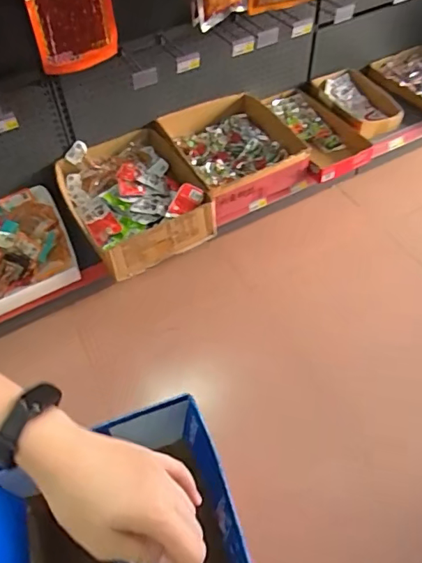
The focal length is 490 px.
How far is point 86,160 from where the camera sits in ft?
4.60

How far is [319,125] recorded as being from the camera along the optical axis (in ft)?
5.06

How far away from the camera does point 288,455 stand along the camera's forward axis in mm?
1396

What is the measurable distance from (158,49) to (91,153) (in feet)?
1.24

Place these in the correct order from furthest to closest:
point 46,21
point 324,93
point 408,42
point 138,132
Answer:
point 408,42, point 324,93, point 138,132, point 46,21

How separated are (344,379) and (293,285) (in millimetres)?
297

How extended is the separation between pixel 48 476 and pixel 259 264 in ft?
4.17

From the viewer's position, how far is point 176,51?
120.7cm

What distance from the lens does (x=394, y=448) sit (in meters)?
1.35

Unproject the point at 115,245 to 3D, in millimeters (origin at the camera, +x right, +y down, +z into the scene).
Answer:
(-239, -97, 1210)

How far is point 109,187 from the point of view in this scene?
1.37m

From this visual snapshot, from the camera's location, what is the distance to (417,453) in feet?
4.36

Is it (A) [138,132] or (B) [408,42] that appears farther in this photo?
(B) [408,42]

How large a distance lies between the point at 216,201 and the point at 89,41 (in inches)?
20.86

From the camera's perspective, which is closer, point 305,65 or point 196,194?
point 196,194

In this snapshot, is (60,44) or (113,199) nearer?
(60,44)

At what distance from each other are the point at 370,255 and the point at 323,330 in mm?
283

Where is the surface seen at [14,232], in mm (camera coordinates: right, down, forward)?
(-542, -139, 1313)

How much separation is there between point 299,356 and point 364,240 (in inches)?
16.80

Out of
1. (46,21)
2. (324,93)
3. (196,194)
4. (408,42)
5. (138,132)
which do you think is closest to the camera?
(46,21)

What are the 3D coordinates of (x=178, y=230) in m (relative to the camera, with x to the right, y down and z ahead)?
(-0.086, -0.140, 1.267)

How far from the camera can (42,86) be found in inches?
46.23

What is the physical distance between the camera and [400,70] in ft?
5.62
